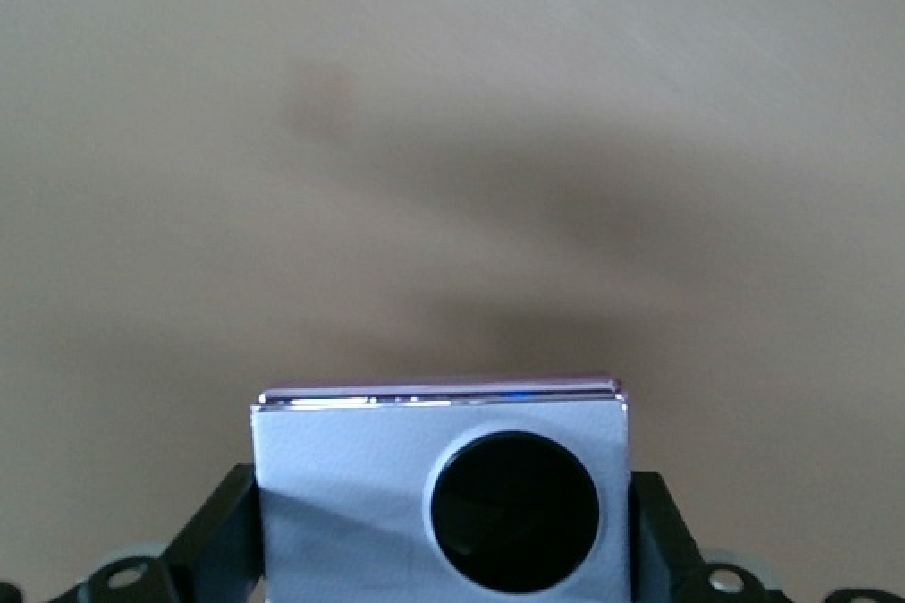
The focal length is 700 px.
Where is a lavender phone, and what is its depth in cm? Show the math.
Pixel: (442, 509)
Edges: (264, 522), (629, 512)
Span in the image = √((629 - 264)² + (522 - 512)²) = 365 px
Real span ≈ 7.4 cm
Depth = focal length × real span / span in the image = 700 × 7.4 / 365 = 14.2 cm
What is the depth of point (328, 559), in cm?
14.1
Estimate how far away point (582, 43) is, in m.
0.250
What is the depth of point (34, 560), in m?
0.333
